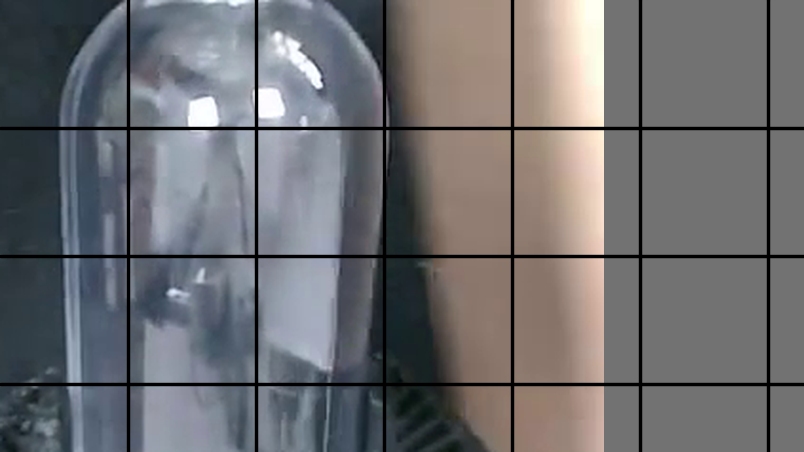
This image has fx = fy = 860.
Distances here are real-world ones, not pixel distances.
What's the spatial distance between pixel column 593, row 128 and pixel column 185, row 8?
Estimated: 5.8 cm.
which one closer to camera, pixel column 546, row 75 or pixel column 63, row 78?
The closer one is pixel column 546, row 75.
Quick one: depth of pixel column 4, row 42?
Somewhere near 13.8 cm.
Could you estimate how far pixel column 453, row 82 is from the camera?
Estimated at 13.8 cm.
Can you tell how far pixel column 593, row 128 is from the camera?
Estimated at 10.9 cm.
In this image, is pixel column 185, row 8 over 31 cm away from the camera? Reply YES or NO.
NO
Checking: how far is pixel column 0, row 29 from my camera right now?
Roughly 13.7 cm.
